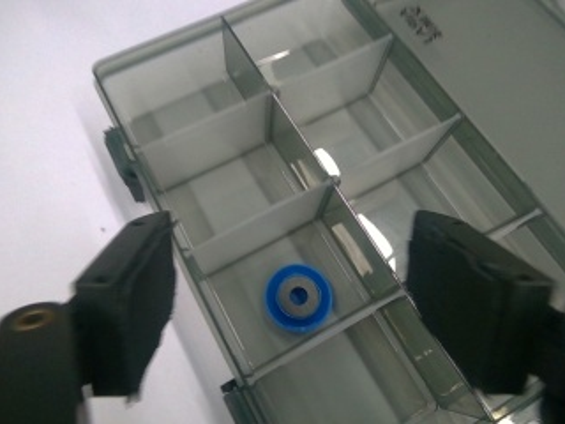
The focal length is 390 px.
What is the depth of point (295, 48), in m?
0.220
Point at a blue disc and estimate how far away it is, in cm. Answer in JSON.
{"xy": [301, 322], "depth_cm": 16.4}
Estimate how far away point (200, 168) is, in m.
0.189
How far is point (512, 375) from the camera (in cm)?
6.9
